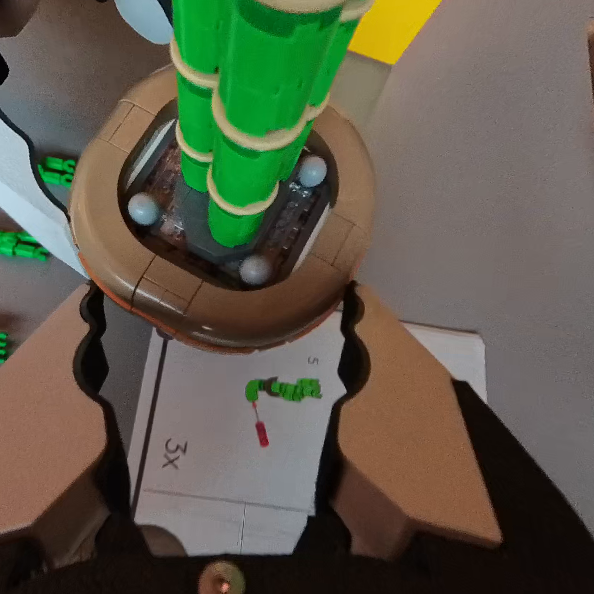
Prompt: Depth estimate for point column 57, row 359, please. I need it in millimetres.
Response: 84 mm.

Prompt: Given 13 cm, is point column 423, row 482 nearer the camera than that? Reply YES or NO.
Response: YES.

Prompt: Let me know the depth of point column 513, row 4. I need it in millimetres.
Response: 347 mm.

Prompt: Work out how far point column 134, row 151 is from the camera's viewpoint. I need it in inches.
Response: 4.7 in.

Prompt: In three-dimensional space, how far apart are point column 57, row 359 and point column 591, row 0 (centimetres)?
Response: 47.7 cm.

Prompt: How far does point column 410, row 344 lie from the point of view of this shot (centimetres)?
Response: 10.5 cm.

